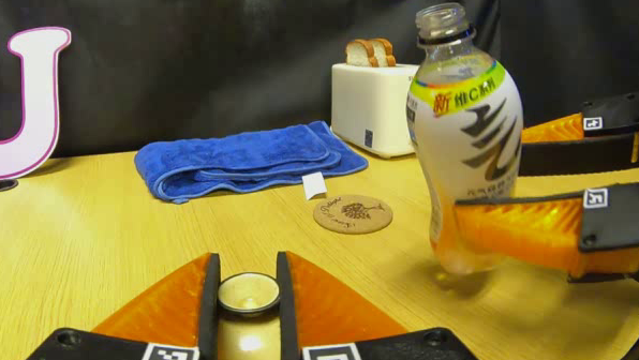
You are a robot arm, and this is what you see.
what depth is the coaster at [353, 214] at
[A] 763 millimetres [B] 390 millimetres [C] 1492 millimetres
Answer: B
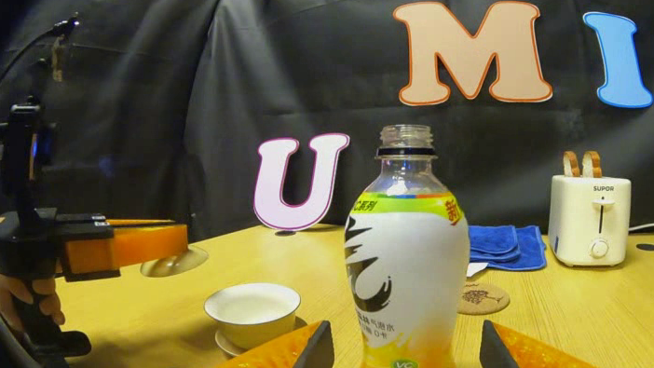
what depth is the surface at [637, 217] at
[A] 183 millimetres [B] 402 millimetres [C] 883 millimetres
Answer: B
